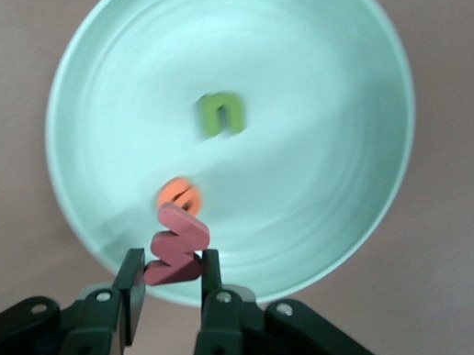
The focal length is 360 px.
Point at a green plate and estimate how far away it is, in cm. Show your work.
Position in the image: (315, 59)
Endpoints: (54, 77), (411, 152)
Size in the image = √((411 - 54)² + (152 - 77)²) = 365 px
True size ≈ 19.7 cm
Depth = focal length · true size / size in the image = 360 · 19.7 / 365 = 19.4 cm
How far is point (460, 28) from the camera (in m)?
0.218
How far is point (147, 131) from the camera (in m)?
0.202
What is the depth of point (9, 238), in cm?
21.1
